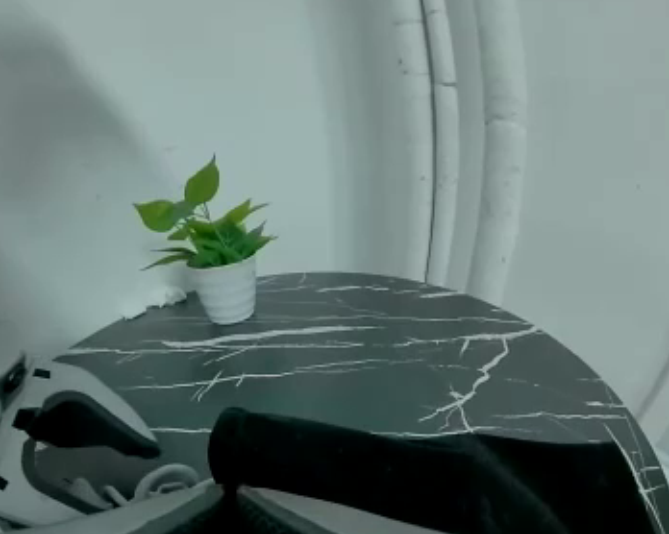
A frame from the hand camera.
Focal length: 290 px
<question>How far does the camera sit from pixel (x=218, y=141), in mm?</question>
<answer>592 mm.</answer>
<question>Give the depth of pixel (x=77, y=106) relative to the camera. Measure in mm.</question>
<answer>353 mm.</answer>
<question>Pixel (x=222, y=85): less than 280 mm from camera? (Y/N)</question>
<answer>N.</answer>
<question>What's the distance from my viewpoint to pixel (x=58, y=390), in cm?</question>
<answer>11.3 cm.</answer>
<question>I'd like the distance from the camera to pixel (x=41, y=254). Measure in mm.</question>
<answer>321 mm.</answer>
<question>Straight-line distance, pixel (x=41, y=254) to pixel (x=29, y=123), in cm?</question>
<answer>21.6 cm.</answer>
